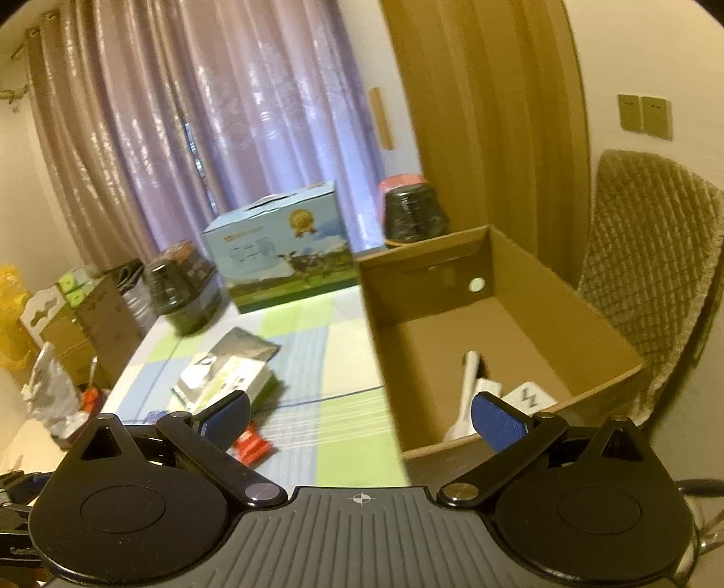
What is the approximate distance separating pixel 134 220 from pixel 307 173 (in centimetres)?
93.1

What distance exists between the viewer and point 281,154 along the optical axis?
1.40 m

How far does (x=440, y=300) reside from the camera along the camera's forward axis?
0.53m

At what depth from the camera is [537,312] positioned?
0.40 meters

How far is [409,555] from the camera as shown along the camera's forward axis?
0.139 feet

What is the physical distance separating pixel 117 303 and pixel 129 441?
5.276 ft

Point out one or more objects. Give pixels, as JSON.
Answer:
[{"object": "white utensil", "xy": [466, 385]}, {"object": "wicker chair", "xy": [652, 271]}]

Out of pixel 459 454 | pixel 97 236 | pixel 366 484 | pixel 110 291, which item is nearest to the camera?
pixel 459 454

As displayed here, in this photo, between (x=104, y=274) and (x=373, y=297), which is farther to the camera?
(x=104, y=274)

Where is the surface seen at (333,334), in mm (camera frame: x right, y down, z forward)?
(-44, 36, 572)

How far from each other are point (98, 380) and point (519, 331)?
4.681ft

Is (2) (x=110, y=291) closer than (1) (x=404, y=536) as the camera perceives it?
No

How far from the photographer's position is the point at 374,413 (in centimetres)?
41.3

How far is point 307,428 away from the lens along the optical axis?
418 mm

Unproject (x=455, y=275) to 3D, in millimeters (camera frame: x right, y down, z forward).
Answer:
(147, -59, 509)

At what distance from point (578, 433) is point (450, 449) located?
5.62 inches

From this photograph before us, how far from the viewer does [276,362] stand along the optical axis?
0.55 m

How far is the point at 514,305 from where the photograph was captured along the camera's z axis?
18.28 inches
